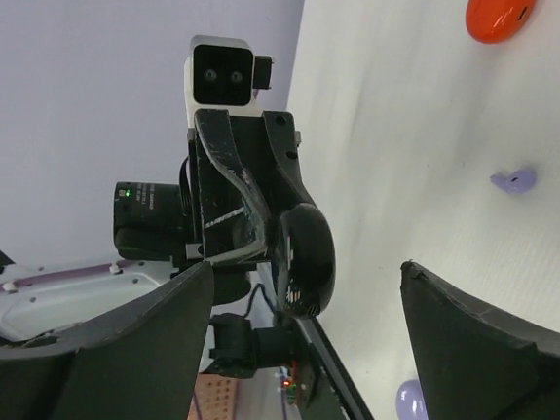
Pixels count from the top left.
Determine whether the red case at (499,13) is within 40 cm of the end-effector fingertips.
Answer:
yes
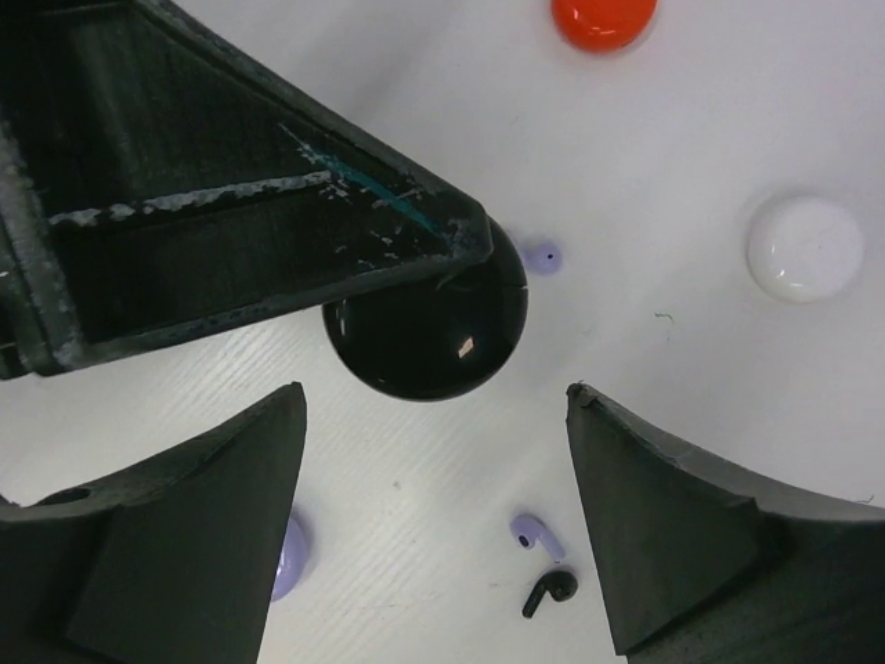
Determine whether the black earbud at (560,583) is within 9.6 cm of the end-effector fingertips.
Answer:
no
